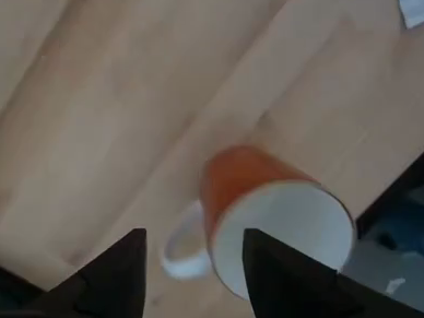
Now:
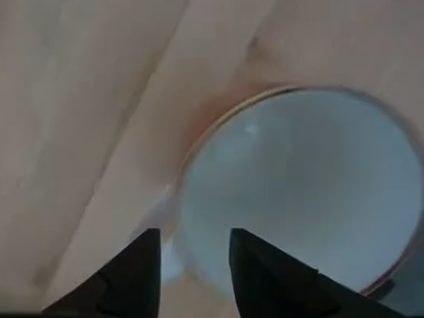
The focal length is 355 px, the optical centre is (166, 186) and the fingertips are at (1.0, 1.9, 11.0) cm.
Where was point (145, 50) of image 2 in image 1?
[189, 106]
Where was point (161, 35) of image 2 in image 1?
[202, 96]
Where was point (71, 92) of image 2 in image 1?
[129, 126]
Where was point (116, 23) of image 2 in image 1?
[173, 84]
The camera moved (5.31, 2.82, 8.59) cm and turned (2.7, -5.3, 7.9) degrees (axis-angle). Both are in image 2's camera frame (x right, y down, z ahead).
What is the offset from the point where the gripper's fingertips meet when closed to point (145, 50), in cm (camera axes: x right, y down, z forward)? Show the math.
Same point in image 1: (189, 106)
Lens distortion: small
Corrected for the turn = (189, 106) rotated by (-2.7, 5.3, -7.9) degrees = (212, 118)
Parallax in y = 118 − 50 = 68 px
Pixels from centre = 118 − 186 = -68 px
Depth = (focal length × move down − pixels from centre × move ahead) ÷ parallax = (355 × 2.82 − (-68) × 8.59) ÷ 68 = (1001.1 − (-584.12)) ÷ 68 = 1585.22 ÷ 68 = 23.3 cm
Right of the camera = (x − centre x) × depth ÷ focal length = (145 − 166) × 23.3 ÷ 355 = -1.4 cm
Down from the camera = (y − centre y) × depth ÷ focal length = (50 − 186) × 23.3 ÷ 355 = -8.9 cm
From the fingertips = (right, down, depth) − fingertips = (-1.4, -8.9, 23.3) − (1.0, 1.9, 11.0) = (-2.4, -10.8, 12.3) cm
Between the fingers? no
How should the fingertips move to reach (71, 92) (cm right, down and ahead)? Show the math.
Same point in image 1: (129, 126)
Lens distortion: small
Corrected for the turn = (129, 126) rotated by (-2.7, 5.3, -7.9) degrees = (155, 147)
Parallax in x = 155 − 71 = 84 px
Pixels from centre = 155 − 166 = -11 px
Depth = (focal length × move right − pixels from centre × move ahead) ÷ parallax = (355 × 5.31 − (-11) × 8.59) ÷ 84 = (1885.05 − (-94.49)) ÷ 84 = 1979.54 ÷ 84 = 23.6 cm
Right of the camera = (x − centre x) × depth ÷ focal length = (71 − 166) × 23.6 ÷ 355 = -6.3 cm
Down from the camera = (y − centre y) × depth ÷ focal length = (92 − 186) × 23.6 ÷ 355 = -6.2 cm
From the fingertips = (right, down, depth) − fingertips = (-6.3, -6.2, 23.6) − (1.0, 1.9, 11.0) = (-7.3, -8.1, 12.6) cm
Between the fingers? no
